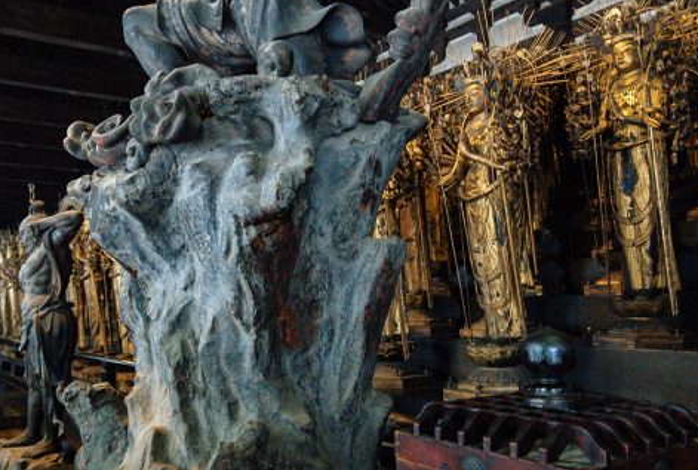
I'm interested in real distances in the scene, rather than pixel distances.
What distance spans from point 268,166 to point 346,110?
0.25 meters

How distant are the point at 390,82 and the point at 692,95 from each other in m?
3.15

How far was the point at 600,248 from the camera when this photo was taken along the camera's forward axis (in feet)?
15.1

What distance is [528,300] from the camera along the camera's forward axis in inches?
174

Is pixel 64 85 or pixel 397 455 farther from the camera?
pixel 64 85

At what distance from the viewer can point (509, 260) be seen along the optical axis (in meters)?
3.56

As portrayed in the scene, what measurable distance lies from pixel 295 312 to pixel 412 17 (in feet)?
2.33

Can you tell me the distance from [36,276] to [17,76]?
13.2 ft

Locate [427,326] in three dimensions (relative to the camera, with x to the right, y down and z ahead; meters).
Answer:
(0.52, 0.61, 4.65)

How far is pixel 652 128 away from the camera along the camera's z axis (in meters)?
3.29

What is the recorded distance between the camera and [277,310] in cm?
160

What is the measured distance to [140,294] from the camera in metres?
1.78

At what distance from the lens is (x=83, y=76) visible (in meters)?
6.74

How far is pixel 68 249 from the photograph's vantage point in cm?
316

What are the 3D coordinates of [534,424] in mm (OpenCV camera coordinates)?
(287, 294, 1091)

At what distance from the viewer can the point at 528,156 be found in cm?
359

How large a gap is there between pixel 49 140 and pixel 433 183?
5742mm

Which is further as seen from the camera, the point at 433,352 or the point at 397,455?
the point at 433,352

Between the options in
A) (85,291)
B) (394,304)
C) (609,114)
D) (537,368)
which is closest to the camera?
(537,368)

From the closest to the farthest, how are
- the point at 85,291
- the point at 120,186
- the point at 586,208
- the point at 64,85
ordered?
the point at 120,186 < the point at 586,208 < the point at 64,85 < the point at 85,291

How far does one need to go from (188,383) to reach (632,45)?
2.68 meters

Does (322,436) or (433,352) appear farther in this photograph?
(433,352)

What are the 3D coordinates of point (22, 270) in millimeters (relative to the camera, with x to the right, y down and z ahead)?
(-1461, 159, 3092)
